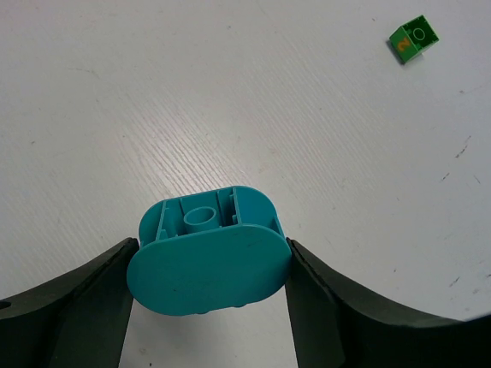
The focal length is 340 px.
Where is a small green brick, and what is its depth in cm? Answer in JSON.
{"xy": [415, 36], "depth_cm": 33.4}
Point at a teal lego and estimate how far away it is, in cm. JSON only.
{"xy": [215, 252], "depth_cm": 12.0}
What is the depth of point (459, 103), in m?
0.356
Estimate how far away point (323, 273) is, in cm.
10.4
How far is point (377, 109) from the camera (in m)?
0.336
